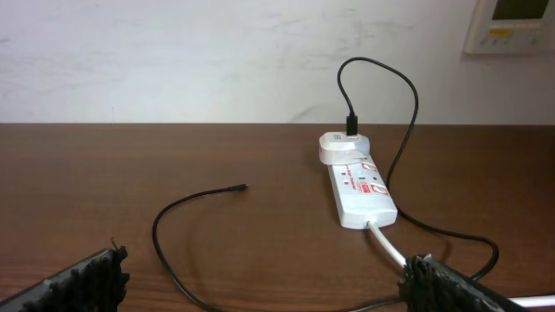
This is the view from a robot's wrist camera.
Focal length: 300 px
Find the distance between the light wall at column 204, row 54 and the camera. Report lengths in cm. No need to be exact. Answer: roughly 56 cm
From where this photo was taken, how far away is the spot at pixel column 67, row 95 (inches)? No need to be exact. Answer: roughly 24 in
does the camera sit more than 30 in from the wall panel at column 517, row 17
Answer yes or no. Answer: no
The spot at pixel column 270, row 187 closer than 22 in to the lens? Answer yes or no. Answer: yes
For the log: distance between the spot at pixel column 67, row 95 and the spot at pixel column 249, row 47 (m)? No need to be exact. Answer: roughly 0.39 m
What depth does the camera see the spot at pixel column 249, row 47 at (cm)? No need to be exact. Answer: roughly 55 cm
